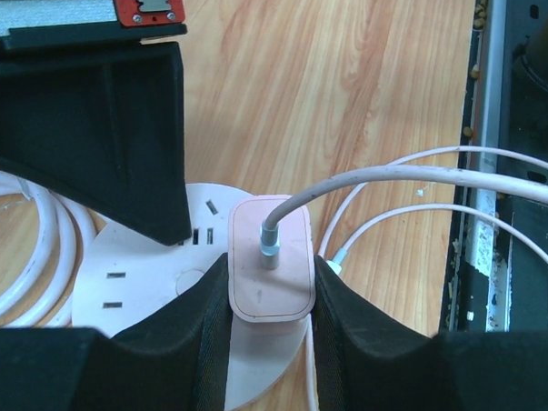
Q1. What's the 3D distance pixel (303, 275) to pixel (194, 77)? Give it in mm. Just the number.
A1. 179

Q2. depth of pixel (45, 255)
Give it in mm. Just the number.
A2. 188

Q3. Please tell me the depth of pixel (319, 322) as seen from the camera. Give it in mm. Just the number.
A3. 93

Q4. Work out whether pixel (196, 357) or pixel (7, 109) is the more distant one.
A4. pixel (7, 109)

